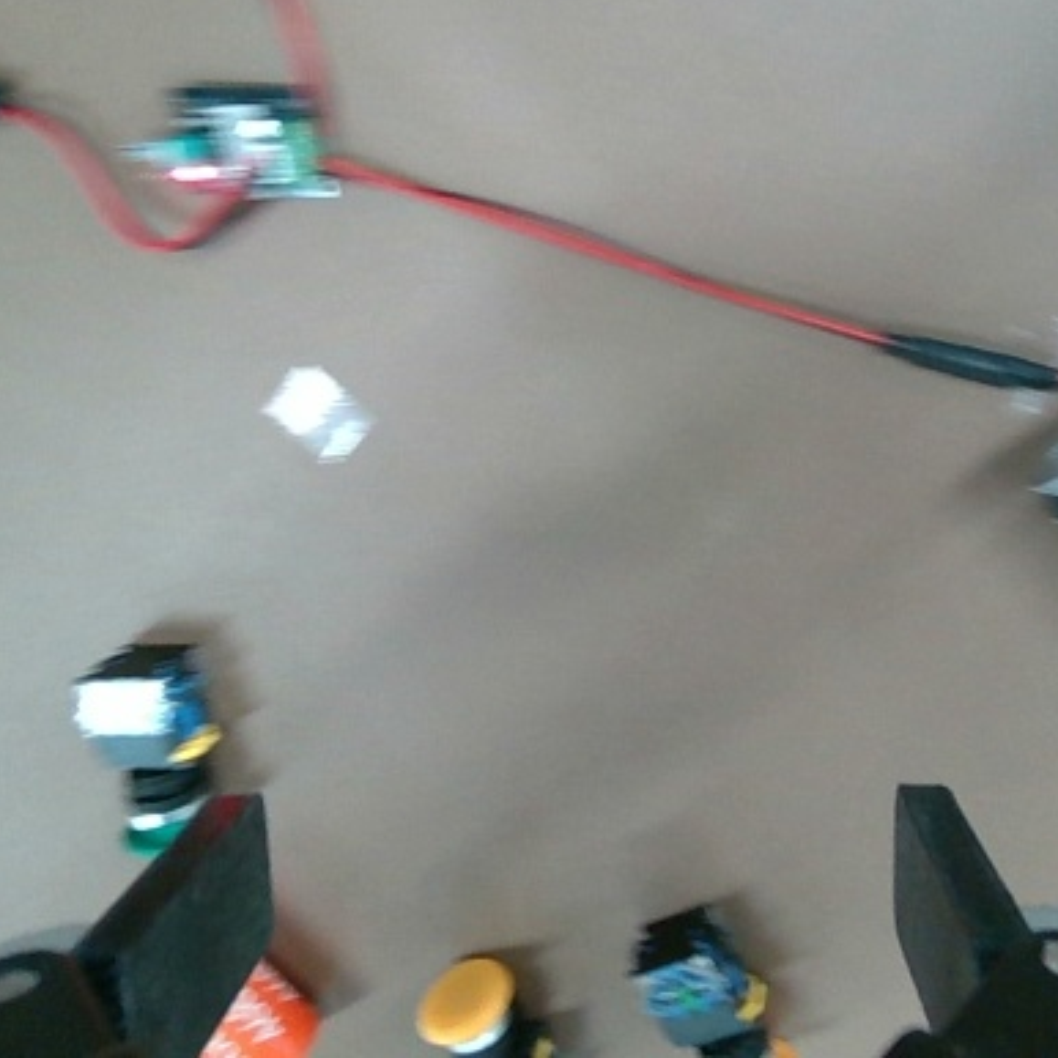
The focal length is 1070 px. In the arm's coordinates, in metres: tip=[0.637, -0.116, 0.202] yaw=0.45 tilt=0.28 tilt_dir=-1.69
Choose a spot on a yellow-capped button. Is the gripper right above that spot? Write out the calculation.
Yellow-capped button: at (467, 1004)
Spot straight below the gripper: (718, 401)
Gap right in the image ≈ -0.100 m
Gap up in the image ≈ -0.256 m
Image right, in the arm's axes = (cos(yaw), sin(yaw)) = (cos(0.45), sin(0.45)) = (0.900, 0.435)
Image up, in the arm's axes = (-sin(yaw), cos(yaw)) = (-0.435, 0.900)
Move = gap right × image right + gap up × image up = -0.100 × (0.900, 0.435) + (-0.256) × (-0.435, 0.900) = (0.021, -0.274) m
Goal = tip + move = (0.637, -0.116) + (0.021, -0.274) = (0.658, -0.390) m
Length of the move = √(0.021² + (-0.274)²) = 0.275 m
Lined up (within 0.02 m)? 0.275 ≥ 0.02, so no
